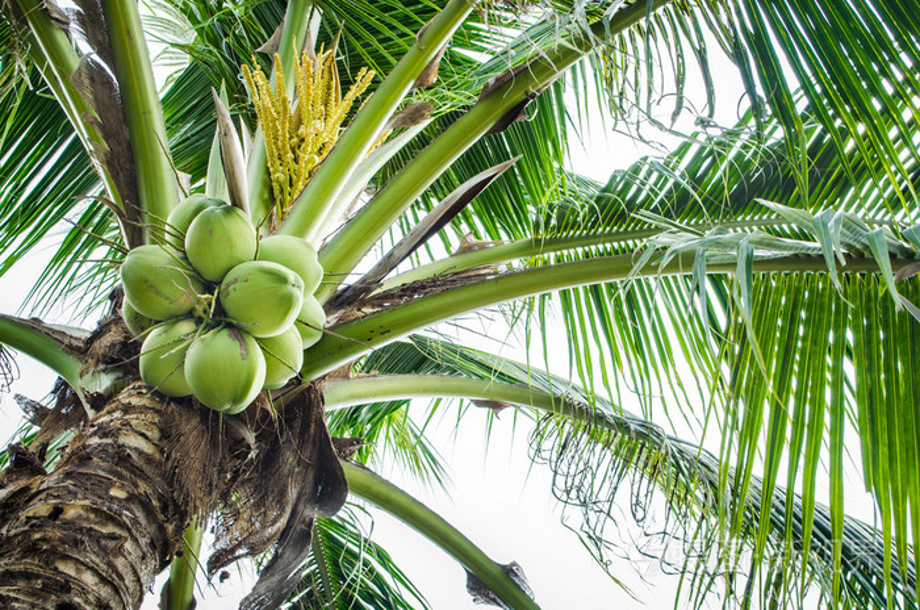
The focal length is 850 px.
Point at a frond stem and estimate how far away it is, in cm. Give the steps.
Pixel: (511, 289)
Edges: (312, 347), (906, 263)
Size in the image = √((906 - 312)² + (347 - 263)²) = 600 px
Actual size ≈ 166.1 cm
Distance = focal length × actual size / size in the image = 850 × 166.1 / 600 = 235.3 cm
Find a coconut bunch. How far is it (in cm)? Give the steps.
Pixel: (221, 305)
Edges: (176, 208), (260, 389)
Size in the image = √((260 - 176)² + (389 - 208)²) = 200 px
Actual size ≈ 45.5 cm
Distance = focal length × actual size / size in the image = 850 × 45.5 / 200 = 193.4 cm
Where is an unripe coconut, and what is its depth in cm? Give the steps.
Pixel: (225, 370)
Edges: (221, 326), (230, 413)
Size in the image = √((230 - 221)² + (413 - 326)²) = 87 px
Actual size ≈ 19.0 cm
Distance = focal length × actual size / size in the image = 850 × 19.0 / 87 = 185.6 cm
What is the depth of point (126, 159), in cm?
231.0
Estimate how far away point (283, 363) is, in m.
2.006
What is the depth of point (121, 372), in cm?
213.7
